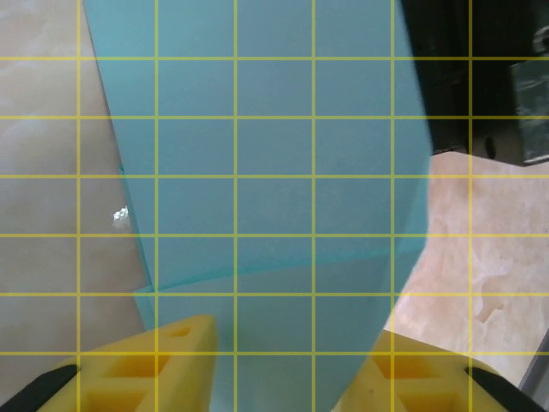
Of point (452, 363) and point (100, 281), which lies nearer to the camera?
point (452, 363)
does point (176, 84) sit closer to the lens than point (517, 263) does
yep
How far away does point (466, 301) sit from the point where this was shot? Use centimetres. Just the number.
21.5
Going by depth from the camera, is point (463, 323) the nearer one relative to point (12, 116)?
nope
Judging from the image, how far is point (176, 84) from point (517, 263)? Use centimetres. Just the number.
27.5
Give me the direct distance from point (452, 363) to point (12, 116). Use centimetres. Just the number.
13.1
